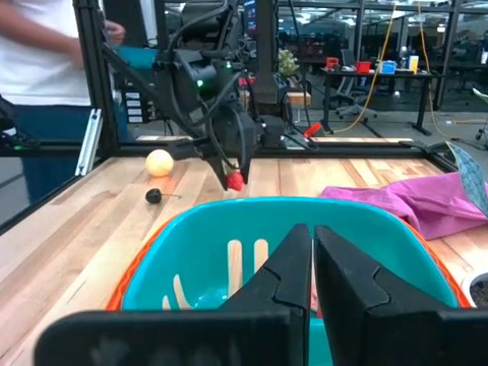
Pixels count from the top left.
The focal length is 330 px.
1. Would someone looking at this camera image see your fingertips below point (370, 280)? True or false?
False.
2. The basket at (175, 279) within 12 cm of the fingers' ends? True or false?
False.
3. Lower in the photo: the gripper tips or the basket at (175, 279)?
The basket at (175, 279).
